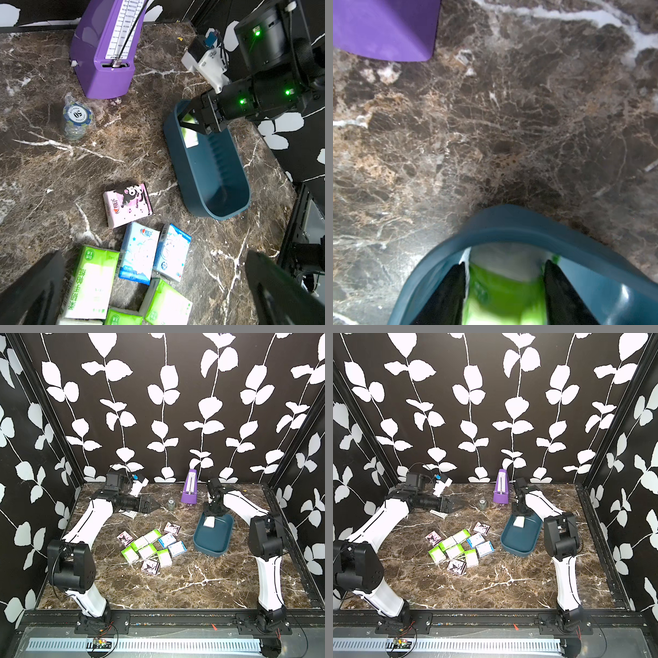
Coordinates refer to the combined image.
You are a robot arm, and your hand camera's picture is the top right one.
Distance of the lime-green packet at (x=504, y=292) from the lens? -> The camera is 7.7 cm from the lime-green packet at (x=504, y=292).
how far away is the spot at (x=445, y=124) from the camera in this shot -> Maybe 13.4 cm.
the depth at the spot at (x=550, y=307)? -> About 7.8 cm.
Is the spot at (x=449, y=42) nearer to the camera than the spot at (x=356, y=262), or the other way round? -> It's the spot at (x=449, y=42).
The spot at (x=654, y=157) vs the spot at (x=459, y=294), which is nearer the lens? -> The spot at (x=459, y=294) is nearer the lens.
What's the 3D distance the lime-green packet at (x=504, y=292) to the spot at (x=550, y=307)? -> It's about 2.2 cm.
